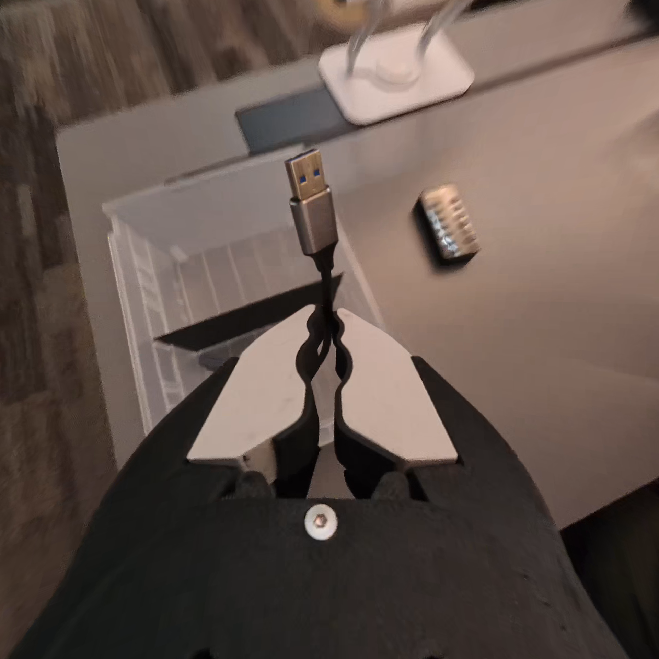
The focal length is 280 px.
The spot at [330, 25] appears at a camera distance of 156.5cm.
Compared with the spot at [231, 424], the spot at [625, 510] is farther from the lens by 28.8cm.
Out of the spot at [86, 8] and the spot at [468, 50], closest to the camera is the spot at [468, 50].
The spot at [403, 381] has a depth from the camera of 8.5cm.
